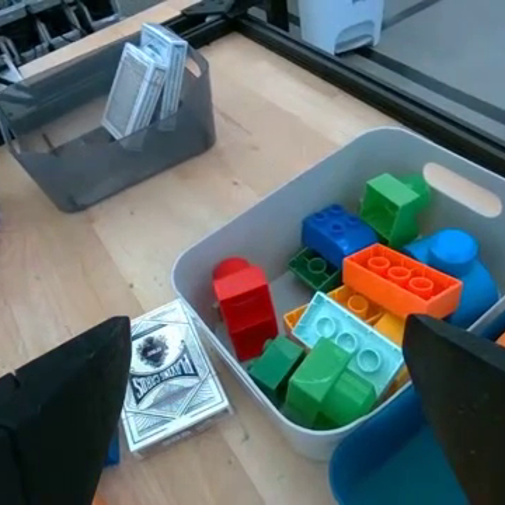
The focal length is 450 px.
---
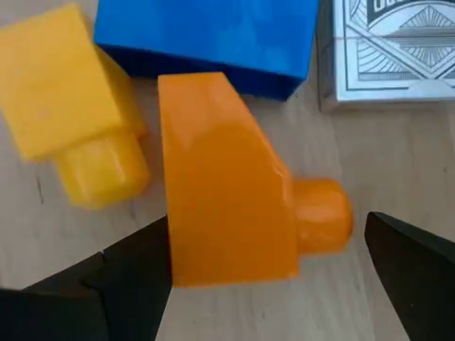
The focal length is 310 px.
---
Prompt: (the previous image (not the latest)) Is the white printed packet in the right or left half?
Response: left

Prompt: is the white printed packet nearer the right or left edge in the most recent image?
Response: right

